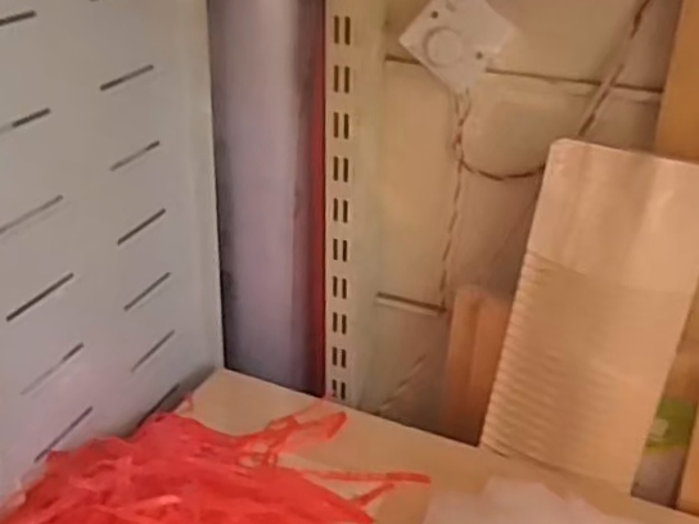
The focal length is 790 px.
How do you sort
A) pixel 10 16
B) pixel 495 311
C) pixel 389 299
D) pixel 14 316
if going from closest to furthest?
pixel 10 16
pixel 14 316
pixel 495 311
pixel 389 299

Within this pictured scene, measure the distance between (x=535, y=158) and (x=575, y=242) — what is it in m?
0.115

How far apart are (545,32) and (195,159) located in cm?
38.9

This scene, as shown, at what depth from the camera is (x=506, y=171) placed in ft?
2.772

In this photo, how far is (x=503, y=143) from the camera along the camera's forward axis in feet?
2.745

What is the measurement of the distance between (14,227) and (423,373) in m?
0.505

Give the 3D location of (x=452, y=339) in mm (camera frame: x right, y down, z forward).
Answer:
(116, 88, 899)

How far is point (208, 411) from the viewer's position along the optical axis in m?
0.984

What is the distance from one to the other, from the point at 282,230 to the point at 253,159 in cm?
9.8

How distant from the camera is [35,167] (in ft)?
2.142

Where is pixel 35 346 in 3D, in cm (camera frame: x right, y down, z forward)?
(-28.0, 7.5, 70.1)

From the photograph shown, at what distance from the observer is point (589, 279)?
2.473 ft

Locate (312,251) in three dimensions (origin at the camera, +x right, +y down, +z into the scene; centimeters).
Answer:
(-4.2, -1.3, 92.0)

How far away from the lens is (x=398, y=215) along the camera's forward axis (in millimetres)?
954

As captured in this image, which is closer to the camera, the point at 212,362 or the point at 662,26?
the point at 662,26

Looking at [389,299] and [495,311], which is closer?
[495,311]

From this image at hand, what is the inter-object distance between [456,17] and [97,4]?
33.6 centimetres

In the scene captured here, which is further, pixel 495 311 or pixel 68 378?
pixel 495 311

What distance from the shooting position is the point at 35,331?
696 millimetres

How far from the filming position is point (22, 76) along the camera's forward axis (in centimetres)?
61.9

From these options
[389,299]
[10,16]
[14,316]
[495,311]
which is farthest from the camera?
[389,299]

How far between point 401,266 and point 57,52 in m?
0.480

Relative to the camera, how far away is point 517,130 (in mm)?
826
